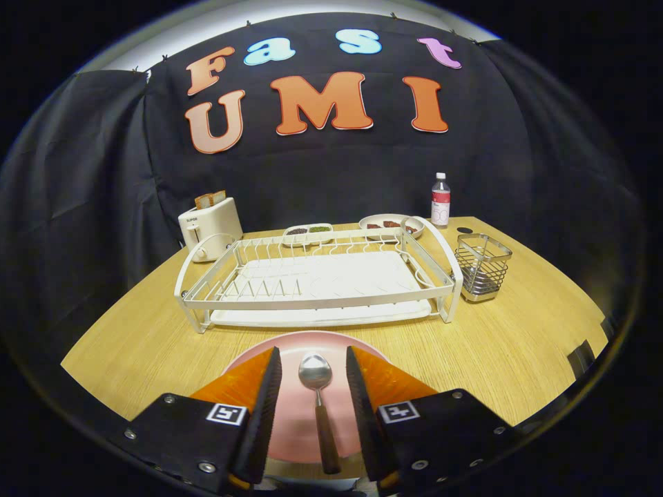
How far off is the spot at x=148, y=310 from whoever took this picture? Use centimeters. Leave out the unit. 36.1
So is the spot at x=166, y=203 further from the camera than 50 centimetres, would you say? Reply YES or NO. YES
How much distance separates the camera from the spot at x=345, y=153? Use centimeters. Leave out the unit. 72.3
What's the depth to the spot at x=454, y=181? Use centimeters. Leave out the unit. 74.4
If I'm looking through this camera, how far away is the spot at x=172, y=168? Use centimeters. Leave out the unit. 74.1
